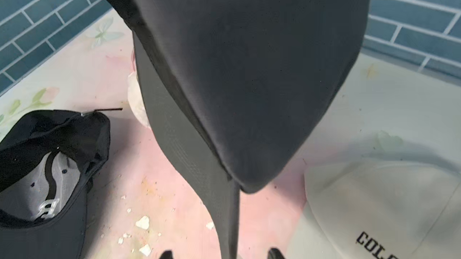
distance from fingertips to the black cap at (14,195) = 448 millimetres
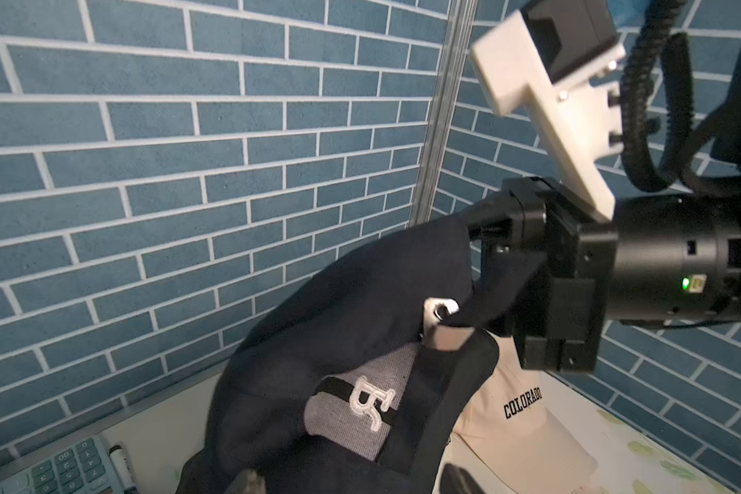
distance from fingertips to the cap at (338,319) = 81 millimetres
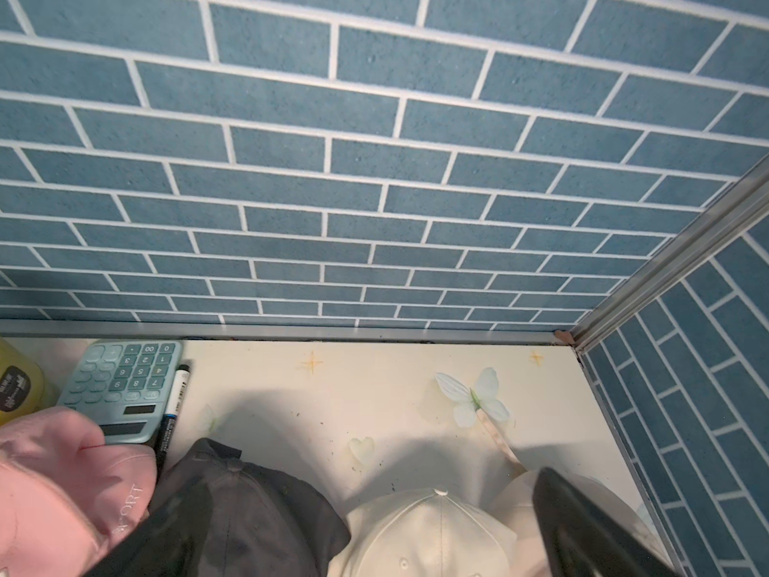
distance from fingertips to the marker at (170,415) = 407 millimetres
